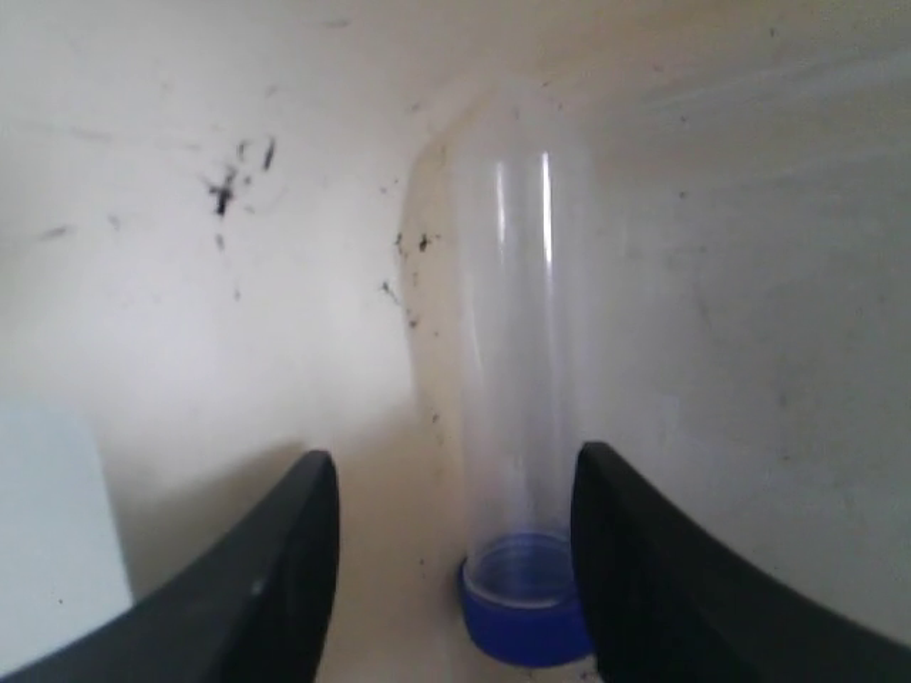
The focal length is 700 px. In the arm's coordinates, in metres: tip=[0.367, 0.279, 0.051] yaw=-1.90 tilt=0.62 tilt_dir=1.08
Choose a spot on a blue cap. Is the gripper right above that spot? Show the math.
Blue cap: at (530, 632)
Going straight down, the gripper lands at: (547, 425)
Error right in the picture ≈ 0.007 m (as if seen from straight overhead; perspective puts the point's pixel left of the landing spot)
Error up in the picture ≈ -0.037 m
Picture right, in the arm's axes = (cos(yaw), sin(yaw)) = (cos(-1.90), sin(-1.90)) = (-0.323, -0.946)
Picture up, in the arm's axes = (-sin(yaw), cos(yaw)) = (0.946, -0.323)
Move = error right × picture right + error up × picture up = 0.007 × (-0.323, -0.946) + (-0.037) × (0.946, -0.323) = (-0.037, 0.005) m
Goal = tip + move = (0.367, 0.279) + (-0.037, 0.005) = (0.330, 0.284) m
Length of the move = √((-0.037)² + 0.005²) = 0.037 m
Lined up (within 0.02 m)? 0.037 ≥ 0.02, so no
